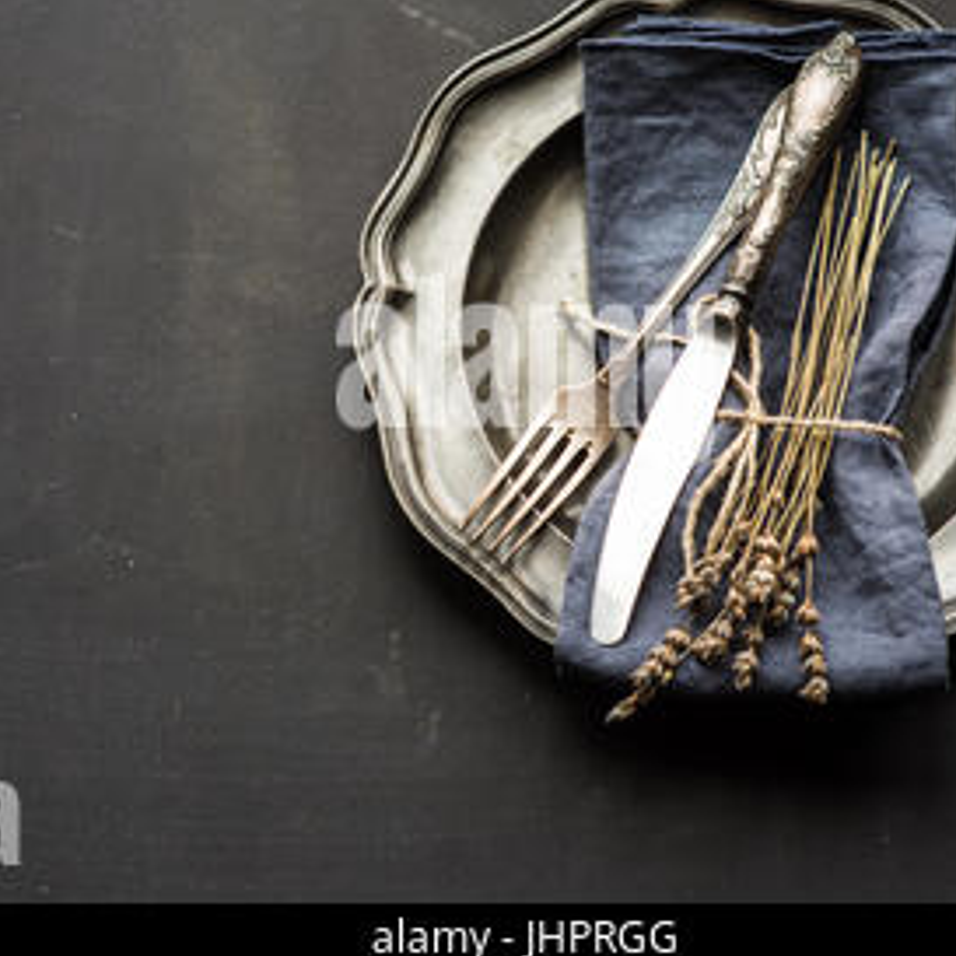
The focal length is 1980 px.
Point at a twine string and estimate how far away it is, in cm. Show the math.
Pixel: (744, 386)
Opposite edges: (562, 309), (901, 439)
Size in the image = sqrt((901 - 562)^2 + (439 - 309)^2) = 363 px
True size: about 12.1 cm
Distance = focal length * true size / size in the image = 1980 * 12.1 / 363 = 66.0 cm
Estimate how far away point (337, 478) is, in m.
0.702
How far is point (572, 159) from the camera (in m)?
0.704
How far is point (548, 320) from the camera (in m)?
0.695
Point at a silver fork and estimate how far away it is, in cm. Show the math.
Pixel: (590, 400)
Opposite edges: (485, 551), (786, 89)
Size in the image = sqrt((786 - 485)^2 + (551 - 89)^2) = 551 px
True size: about 18.7 cm
Distance = focal length * true size / size in the image = 1980 * 18.7 / 551 = 67.2 cm
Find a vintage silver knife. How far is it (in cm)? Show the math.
Pixel: (712, 341)
Opposite edges: (593, 635), (845, 33)
Size in the image = sqrt((845 - 593)^2 + (635 - 33)^2) = 653 px
True size: about 21.8 cm
Distance = focal length * true size / size in the image = 1980 * 21.8 / 653 = 66.1 cm
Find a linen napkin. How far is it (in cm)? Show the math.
Pixel: (663, 215)
Opposite edges: (761, 26), (838, 698)
Size in the image = sqrt((838 - 761)^2 + (698 - 26)^2) = 676 px
True size: about 23.2 cm
Distance = focal length * true size / size in the image = 1980 * 23.2 / 676 = 68.0 cm
